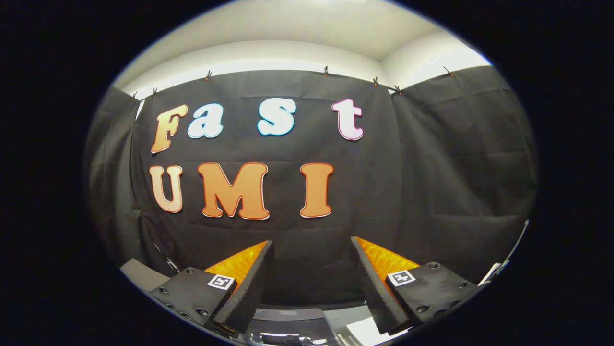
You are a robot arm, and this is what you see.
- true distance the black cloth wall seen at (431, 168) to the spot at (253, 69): 1.38m
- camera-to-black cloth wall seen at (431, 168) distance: 0.72m
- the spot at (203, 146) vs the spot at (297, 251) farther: The spot at (297, 251)
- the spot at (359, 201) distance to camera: 0.85m
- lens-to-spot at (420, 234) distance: 0.70m
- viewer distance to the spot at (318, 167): 0.80m
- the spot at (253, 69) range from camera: 0.75m
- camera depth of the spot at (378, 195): 0.87m
